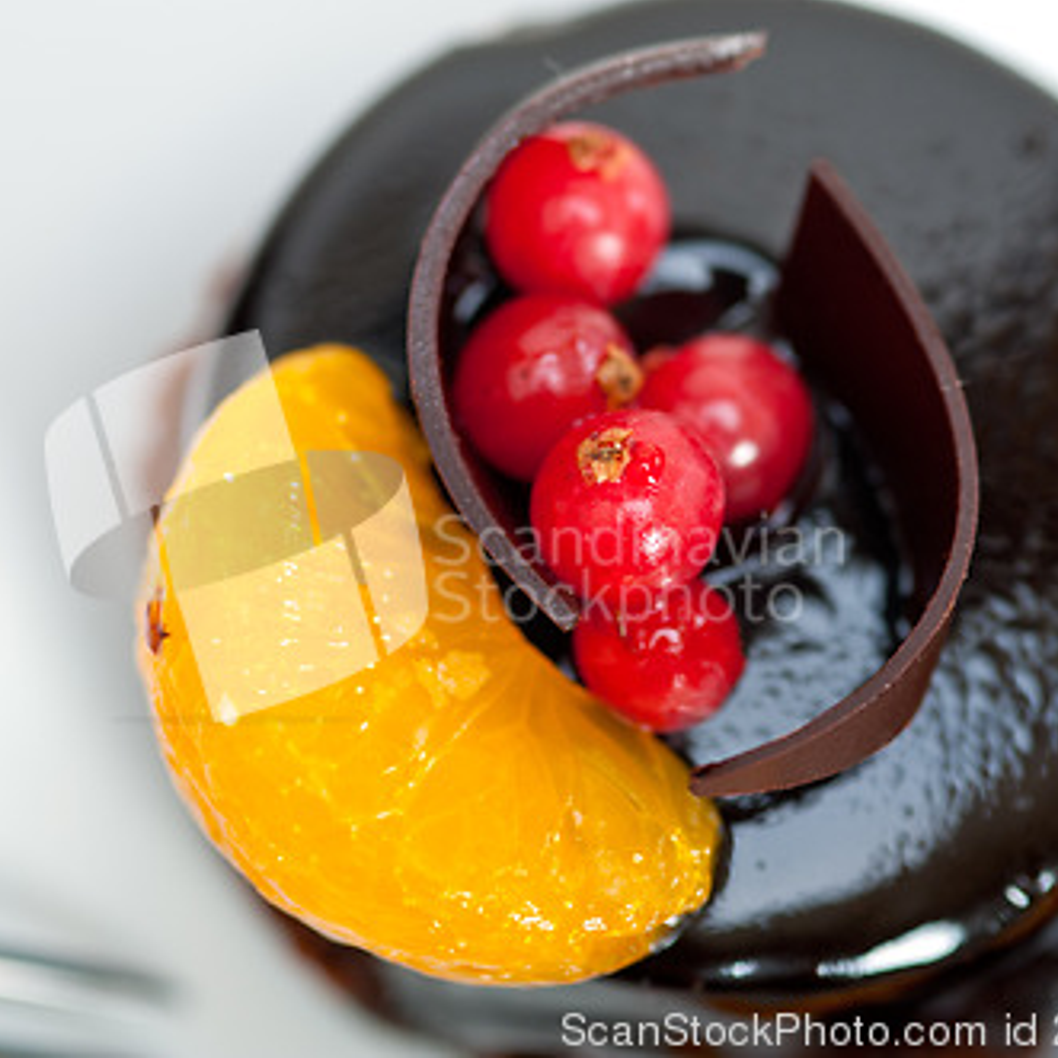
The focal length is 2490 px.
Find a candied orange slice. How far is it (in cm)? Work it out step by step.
Location: (417, 733)
Endpoints: (186, 465), (608, 970)
Size in the image = √((608 − 186)² + (970 − 465)²) = 658 px
True size ≈ 3.3 cm
Distance from the camera = focal length × true size ÷ size in the image = 2490 × 3.3 ÷ 658 = 12.5 cm
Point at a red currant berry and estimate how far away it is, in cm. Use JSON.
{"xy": [628, 506], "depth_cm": 11.6}
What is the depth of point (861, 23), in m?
0.150
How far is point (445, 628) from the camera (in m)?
0.126
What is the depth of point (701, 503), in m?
0.118
